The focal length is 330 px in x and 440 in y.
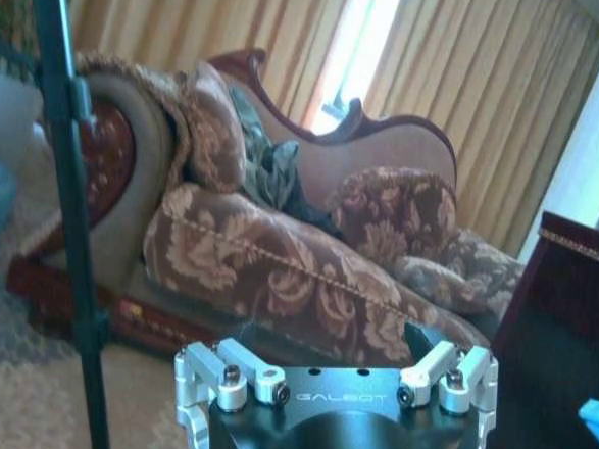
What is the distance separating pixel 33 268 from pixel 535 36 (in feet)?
10.84

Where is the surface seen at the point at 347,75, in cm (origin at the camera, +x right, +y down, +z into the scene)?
(35.7, -82.9, 244.0)

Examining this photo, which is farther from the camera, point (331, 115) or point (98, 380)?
point (331, 115)

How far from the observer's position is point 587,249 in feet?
2.24

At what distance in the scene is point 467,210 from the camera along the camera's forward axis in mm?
2851

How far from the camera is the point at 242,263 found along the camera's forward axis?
941 mm

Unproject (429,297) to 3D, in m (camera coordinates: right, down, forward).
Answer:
(0.520, 0.219, 1.308)

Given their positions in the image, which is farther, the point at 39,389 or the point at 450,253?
the point at 450,253

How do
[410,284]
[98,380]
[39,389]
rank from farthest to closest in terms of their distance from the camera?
[410,284]
[39,389]
[98,380]

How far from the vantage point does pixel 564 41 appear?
2.60 meters

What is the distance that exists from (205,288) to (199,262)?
5.6cm

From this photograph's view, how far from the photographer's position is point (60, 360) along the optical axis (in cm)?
92.9

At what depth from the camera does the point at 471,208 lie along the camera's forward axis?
2854mm

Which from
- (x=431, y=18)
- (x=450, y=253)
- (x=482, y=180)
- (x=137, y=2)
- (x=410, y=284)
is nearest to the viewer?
(x=410, y=284)

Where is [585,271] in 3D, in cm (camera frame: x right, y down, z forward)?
(60.6, 7.6, 67.3)

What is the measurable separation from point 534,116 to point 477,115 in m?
0.54

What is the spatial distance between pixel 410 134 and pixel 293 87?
0.86 m

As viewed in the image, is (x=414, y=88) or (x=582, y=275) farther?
(x=414, y=88)

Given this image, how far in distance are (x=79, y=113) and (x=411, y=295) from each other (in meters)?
1.06

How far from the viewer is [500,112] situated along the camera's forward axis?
2654 millimetres

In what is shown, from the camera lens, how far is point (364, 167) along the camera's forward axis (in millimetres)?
1894

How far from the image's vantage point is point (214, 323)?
1.02m

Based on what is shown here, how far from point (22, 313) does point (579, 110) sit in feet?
12.38
